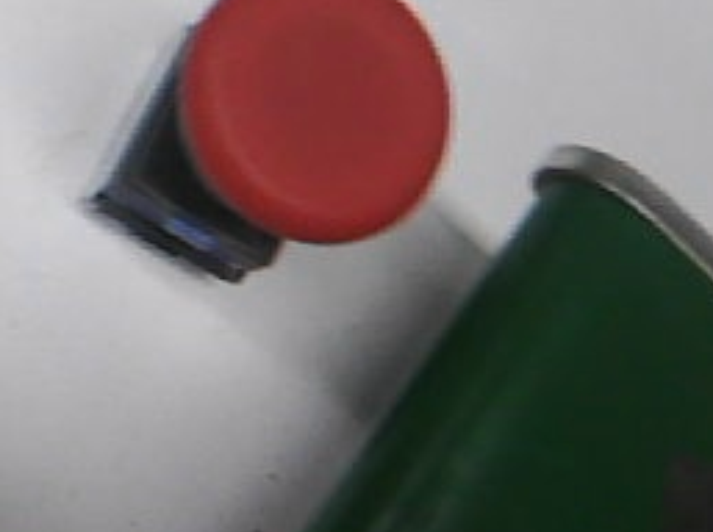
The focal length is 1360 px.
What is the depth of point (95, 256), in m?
0.245
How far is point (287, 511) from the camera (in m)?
0.252
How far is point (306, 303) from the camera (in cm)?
25.7
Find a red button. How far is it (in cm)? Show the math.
Location: (312, 84)
Endpoints: (181, 102), (448, 102)
Size in pixels = 448 - 181 = 267 px
Actual size ≈ 3.7 cm
Distance = focal length * actual size / size in pixels = 1360 * 3.7 / 267 = 18.8 cm
